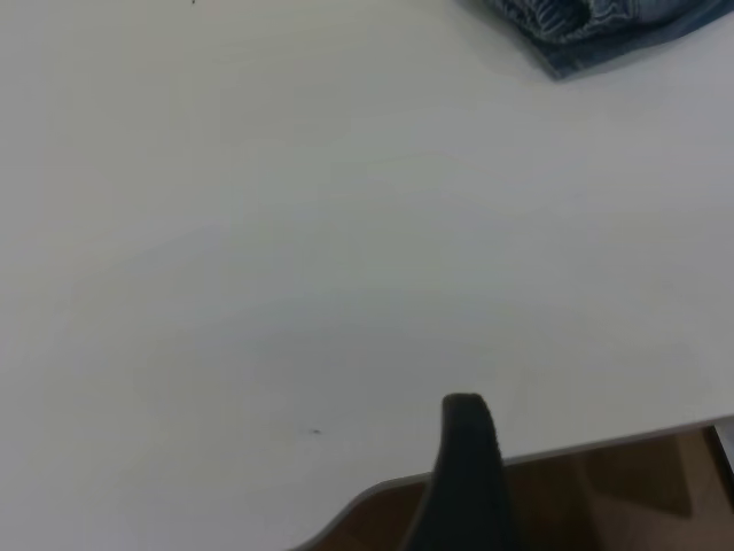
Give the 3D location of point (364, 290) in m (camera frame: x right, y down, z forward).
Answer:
(-0.006, 0.005, 0.407)

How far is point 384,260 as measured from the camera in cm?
41.6

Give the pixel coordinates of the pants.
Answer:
(596,23)

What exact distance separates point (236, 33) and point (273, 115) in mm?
92

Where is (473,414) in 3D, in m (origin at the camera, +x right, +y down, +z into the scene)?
(0.016, 0.022, 0.116)

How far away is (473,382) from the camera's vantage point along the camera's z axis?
369mm

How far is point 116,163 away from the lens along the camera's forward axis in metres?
0.466

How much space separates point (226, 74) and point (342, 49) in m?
0.084

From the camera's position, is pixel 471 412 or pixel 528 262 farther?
pixel 528 262

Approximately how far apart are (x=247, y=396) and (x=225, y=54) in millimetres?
267

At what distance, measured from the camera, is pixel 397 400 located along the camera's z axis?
0.370 meters

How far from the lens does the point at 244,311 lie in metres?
0.408

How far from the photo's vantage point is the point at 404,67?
1.615 feet

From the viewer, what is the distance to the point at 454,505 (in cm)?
9.0

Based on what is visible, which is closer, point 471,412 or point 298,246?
point 471,412

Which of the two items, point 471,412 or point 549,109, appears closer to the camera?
point 471,412

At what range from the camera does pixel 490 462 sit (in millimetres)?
101

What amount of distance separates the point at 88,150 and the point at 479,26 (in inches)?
11.13
